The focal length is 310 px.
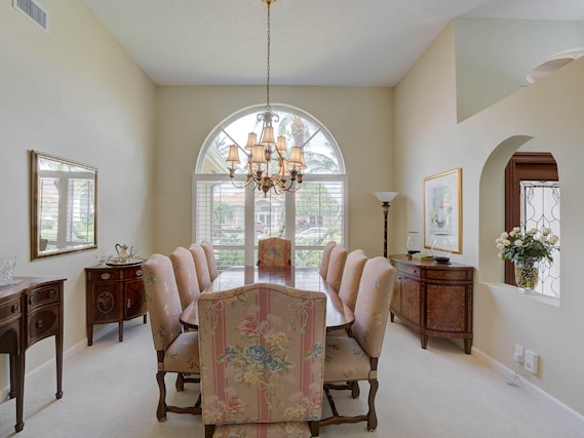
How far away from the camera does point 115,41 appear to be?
3611mm

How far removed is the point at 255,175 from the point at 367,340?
1675 millimetres

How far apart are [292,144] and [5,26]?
3.53m

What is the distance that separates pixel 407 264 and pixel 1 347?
3360 millimetres

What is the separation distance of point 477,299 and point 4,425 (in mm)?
3771

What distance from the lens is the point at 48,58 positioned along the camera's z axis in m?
2.56

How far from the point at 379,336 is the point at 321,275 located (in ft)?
5.29

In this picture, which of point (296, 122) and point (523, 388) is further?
point (296, 122)

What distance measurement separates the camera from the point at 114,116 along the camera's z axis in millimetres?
3636

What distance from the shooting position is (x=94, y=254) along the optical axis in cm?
327

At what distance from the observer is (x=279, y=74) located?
4474 millimetres

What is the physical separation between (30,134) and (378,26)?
11.4 feet

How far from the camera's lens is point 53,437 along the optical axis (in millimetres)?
1820

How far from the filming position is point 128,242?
398 centimetres

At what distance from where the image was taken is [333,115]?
16.3 feet

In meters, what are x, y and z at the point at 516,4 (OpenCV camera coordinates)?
(2.16, -2.06, 3.01)

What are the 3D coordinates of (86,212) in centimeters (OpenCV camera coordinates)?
(-208, -6, 309)

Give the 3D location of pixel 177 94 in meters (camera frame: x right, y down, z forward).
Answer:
(-1.82, -1.96, 4.86)

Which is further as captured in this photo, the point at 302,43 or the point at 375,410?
the point at 302,43

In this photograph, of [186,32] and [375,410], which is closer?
[375,410]

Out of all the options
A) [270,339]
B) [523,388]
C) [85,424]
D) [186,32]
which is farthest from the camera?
[186,32]

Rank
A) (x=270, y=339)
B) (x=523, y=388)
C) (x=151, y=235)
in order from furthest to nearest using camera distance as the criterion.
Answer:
(x=151, y=235), (x=523, y=388), (x=270, y=339)

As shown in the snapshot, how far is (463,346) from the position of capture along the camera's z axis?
3141mm
